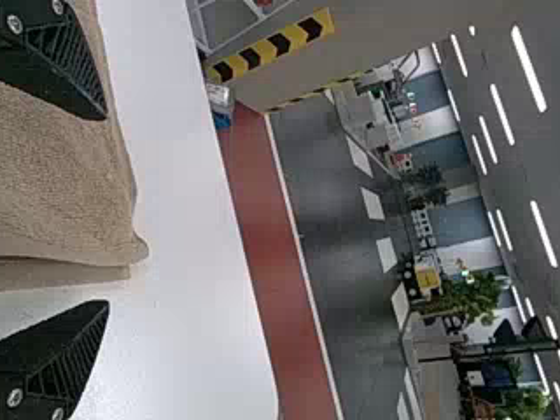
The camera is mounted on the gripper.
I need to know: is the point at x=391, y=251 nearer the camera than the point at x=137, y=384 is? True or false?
false
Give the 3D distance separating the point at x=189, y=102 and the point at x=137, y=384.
11.6 inches
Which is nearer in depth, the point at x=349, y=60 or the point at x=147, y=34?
the point at x=147, y=34
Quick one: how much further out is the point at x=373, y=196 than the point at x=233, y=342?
294.5 inches
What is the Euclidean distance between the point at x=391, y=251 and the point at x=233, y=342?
311.8 inches
